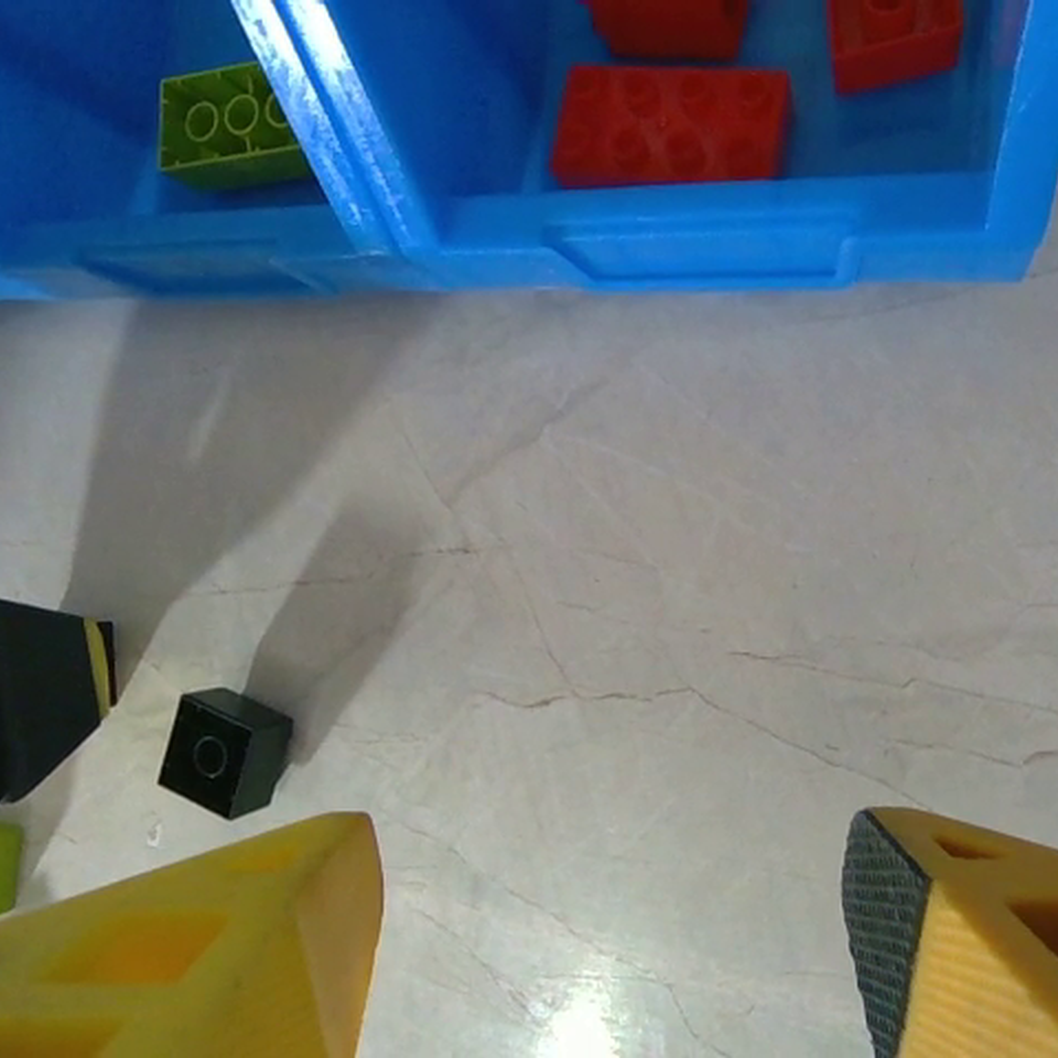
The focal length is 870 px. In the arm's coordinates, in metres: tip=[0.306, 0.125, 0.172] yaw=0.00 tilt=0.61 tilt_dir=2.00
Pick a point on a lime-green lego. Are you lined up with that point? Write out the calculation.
Lime-green lego: at (225, 133)
Where the gripper would land if it went straight down: (767, 702)
Error right in the picture ≈ -0.170 m
Error up in the picture ≈ 0.185 m
Picture right, in the arm's axes = (cos(yaw), sin(yaw)) = (cos(0.00), sin(0.00)) = (1.000, 0.000)
Picture up, in the arm's axes = (-sin(yaw), cos(yaw)) = (0.000, 1.000)
Move = error right × picture right + error up × picture up = -0.170 × (1.000, 0.000) + 0.185 × (0.000, 1.000) = (-0.170, 0.185) m
Goal = tip + move = (0.306, 0.125) + (-0.170, 0.185) = (0.136, 0.310) m
Distance to move = √((-0.170)² + 0.185²) = 0.251 m
Lined up (within 0.02 m)? 0.251 ≥ 0.02, so no
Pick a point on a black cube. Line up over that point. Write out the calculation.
Black cube: at (225, 754)
Where the gripper would land if it went straight down: (767, 702)
Error right in the picture ≈ -0.169 m
Error up in the picture ≈ -0.019 m
Picture right, in the arm's axes = (cos(yaw), sin(yaw)) = (cos(0.00), sin(0.00)) = (1.000, 0.000)
Picture up, in the arm's axes = (-sin(yaw), cos(yaw)) = (0.000, 1.000)
Move = error right × picture right + error up × picture up = -0.169 × (1.000, 0.000) + (-0.019) × (0.000, 1.000) = (-0.169, -0.019) m
Goal = tip + move = (0.306, 0.125) + (-0.169, -0.019) = (0.137, 0.106) m
Distance to move = √((-0.169)² + (-0.019)²) = 0.170 m
Lined up already (within 0.02 m)? 0.170 ≥ 0.02, so no
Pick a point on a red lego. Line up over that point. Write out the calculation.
Red lego: at (638, 122)
Where the gripper would land if it went straight down: (767, 702)
Error right in the picture ≈ -0.029 m
Error up in the picture ≈ 0.163 m
Picture right, in the arm's axes = (cos(yaw), sin(yaw)) = (cos(0.00), sin(0.00)) = (1.000, 0.000)
Picture up, in the arm's axes = (-sin(yaw), cos(yaw)) = (0.000, 1.000)
Move = error right × picture right + error up × picture up = -0.029 × (1.000, 0.000) + 0.163 × (0.000, 1.000) = (-0.029, 0.163) m
Goal = tip + move = (0.306, 0.125) + (-0.029, 0.163) = (0.277, 0.288) m
Distance to move = √((-0.029)² + 0.163²) = 0.166 m
Lined up already (within 0.02 m)? 0.166 ≥ 0.02, so no
